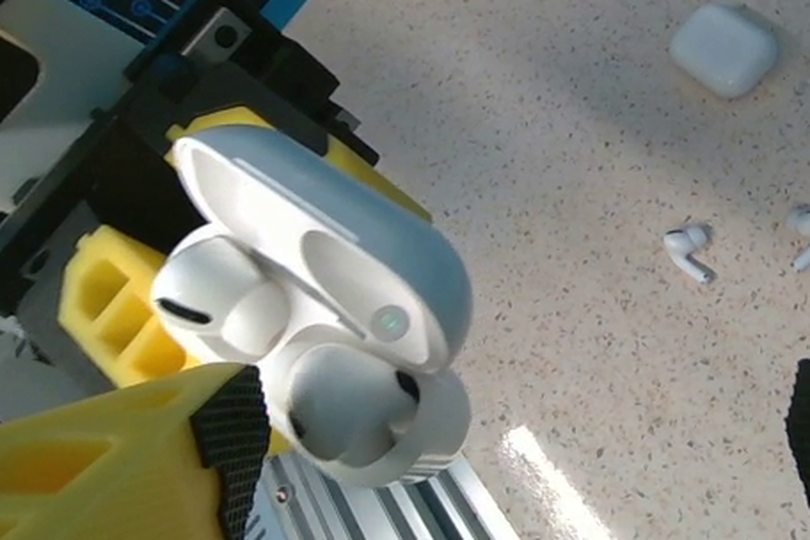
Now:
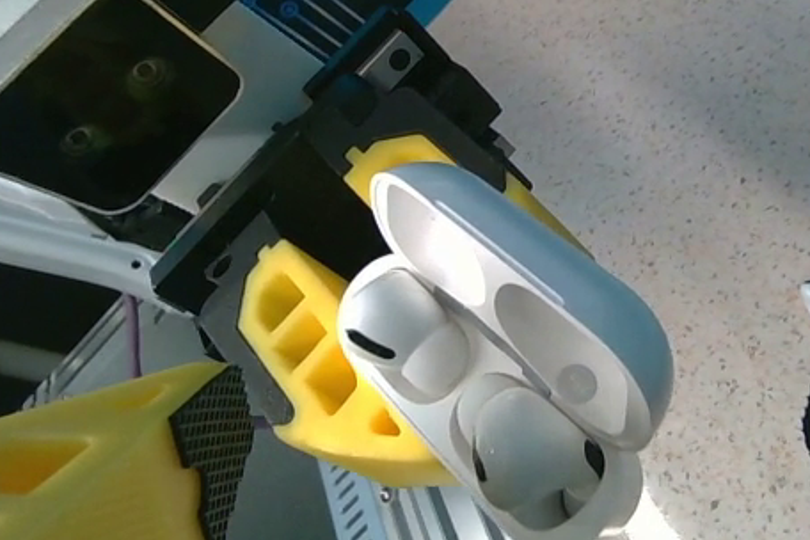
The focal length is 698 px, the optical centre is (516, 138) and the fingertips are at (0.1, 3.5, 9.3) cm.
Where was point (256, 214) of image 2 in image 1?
[76, 204]
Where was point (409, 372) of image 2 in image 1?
[229, 335]
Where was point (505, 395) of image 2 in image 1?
[320, 346]
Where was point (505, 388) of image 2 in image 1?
[322, 339]
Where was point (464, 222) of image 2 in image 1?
[263, 176]
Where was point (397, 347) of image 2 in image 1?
[213, 311]
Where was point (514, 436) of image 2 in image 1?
[324, 383]
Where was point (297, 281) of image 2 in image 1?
[120, 265]
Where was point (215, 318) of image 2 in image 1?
[33, 315]
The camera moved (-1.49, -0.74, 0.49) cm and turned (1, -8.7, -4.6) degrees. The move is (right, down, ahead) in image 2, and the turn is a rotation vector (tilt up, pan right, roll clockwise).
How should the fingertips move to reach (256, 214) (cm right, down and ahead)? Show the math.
Same point in image 1: (76, 204)
Lens distortion: too large to triangulate
Depth by eye ≈ 17.1 cm
Right of the camera = (x − centre x) × depth / focal length = (256 − 516) × 17.1 / 698 = -6.4 cm
Down from the camera = (y − centre y) × depth / focal length = (214 − 138) × 17.1 / 698 = 1.9 cm
Offset = (right, down, depth) − fingertips = (-6.4, 1.9, 17.1) − (0.1, 3.5, 9.3) = (-6.5, -1.6, 7.8) cm
If I closed now, would that point be between the fingertips? no
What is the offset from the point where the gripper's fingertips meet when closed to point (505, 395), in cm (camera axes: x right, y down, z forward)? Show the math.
Same point in image 1: (320, 346)
Lens distortion: small
Without the rotation = (320, 346) rotated by (-1, 8.7, 4.6) degrees = (414, 341)
Disparity in x = 414 − 505 = -91 px
Pixels from centre = 414 − 516 = -102 px
Depth = (focal length × move right − pixels from centre × move ahead) / disparity = (698 × (-1.49) − (-102) × 0.49) / (-91) = (-1040.02 − (-49.98)) / (-91) = -990.04 / (-91) = 10.9 cm
Right of the camera = (x − centre x) × depth / focal length = (505 − 516) × 10.9 / 698 = -0.2 cm
Down from the camera = (y − centre y) × depth / focal length = (395 − 138) × 10.9 / 698 = 4.0 cm
Offset = (right, down, depth) − fingertips = (-0.2, 4.0, 10.9) − (0.1, 3.5, 9.3) = (-0.3, 0.5, 1.6) cm
If I closed now, would that point be between the fingertips? maybe
